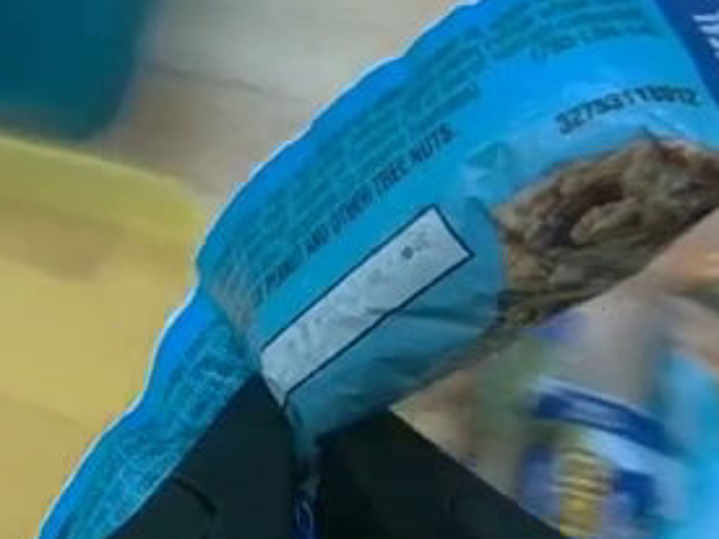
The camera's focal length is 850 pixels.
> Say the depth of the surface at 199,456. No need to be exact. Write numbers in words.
Seventy-eight millimetres.
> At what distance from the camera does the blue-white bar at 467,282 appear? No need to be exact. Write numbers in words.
Seventy-seven millimetres.
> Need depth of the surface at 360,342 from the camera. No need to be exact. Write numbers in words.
Eighty-two millimetres.
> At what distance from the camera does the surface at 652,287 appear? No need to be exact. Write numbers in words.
Two hundred sixty-eight millimetres.
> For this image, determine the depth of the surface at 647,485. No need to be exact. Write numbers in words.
Two hundred thirty-eight millimetres.
